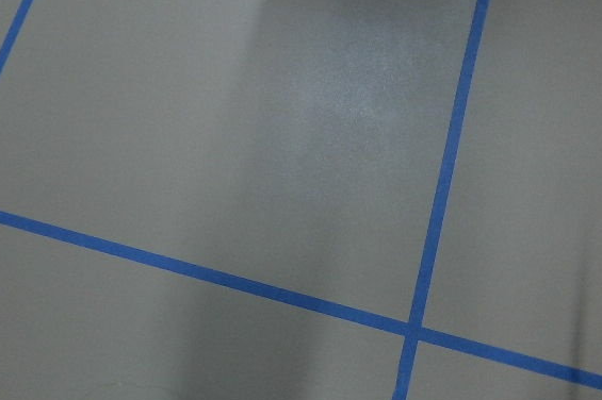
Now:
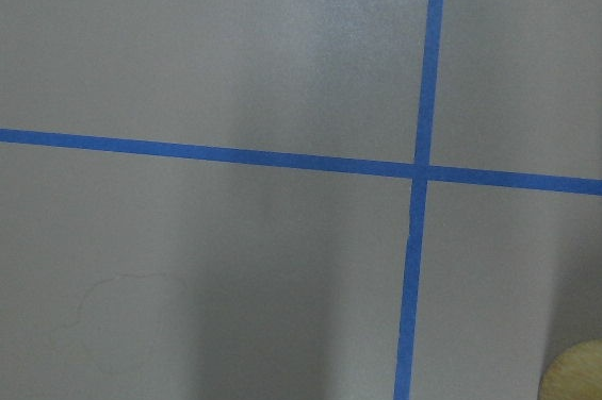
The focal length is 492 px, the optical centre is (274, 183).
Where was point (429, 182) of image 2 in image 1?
[420, 342]
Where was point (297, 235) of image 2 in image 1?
[294, 372]
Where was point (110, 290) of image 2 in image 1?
[109, 395]
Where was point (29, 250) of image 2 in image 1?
[38, 342]
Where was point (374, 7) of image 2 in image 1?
[391, 175]
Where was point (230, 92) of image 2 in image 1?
[253, 226]
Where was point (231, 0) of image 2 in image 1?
[267, 144]
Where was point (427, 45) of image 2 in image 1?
[433, 217]
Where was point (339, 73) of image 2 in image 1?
[353, 228]
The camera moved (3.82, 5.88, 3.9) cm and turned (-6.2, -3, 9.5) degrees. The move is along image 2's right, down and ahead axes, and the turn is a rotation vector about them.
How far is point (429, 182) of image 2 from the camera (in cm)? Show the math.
Match in image 1: (420, 342)
Lens distortion: small
Corrected for the turn = (420, 342) rotated by (6.2, 3, -9.5) degrees = (464, 260)
Shift in y = 260 − 182 = 78 px
Pixels from centre = 260 − 183 = 77 px
Depth = (focal length × move down − pixels from centre × move ahead) / shift = (492 × 5.88 − 77 × 3.9) / 78 = (2892.96 − 300.3) / 78 = 2592.66 / 78 = 33.2 cm
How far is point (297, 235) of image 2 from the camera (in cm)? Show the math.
Match in image 1: (294, 372)
Lens distortion: small
Corrected for the turn = (294, 372) rotated by (6.2, 3, -9.5) degrees = (344, 306)
Shift in y = 306 − 235 = 71 px
Pixels from centre = 306 − 183 = 123 px
Depth = (focal length × move down − pixels from centre × move ahead) / shift = (492 × 5.88 − 123 × 3.9) / 71 = (2892.96 − 479.7) / 71 = 2413.26 / 71 = 34.0 cm
